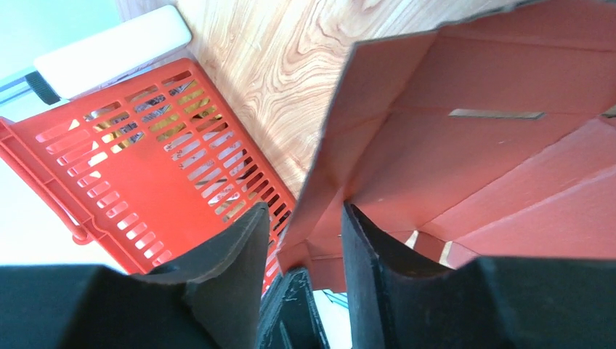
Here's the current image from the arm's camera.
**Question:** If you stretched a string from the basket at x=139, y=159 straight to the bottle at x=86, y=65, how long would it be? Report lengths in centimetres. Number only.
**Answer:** 11.5

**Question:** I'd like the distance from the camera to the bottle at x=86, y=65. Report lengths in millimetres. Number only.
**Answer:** 332

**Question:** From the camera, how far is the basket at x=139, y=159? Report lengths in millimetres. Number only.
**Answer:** 383

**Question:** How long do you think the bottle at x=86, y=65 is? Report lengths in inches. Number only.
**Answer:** 7.0

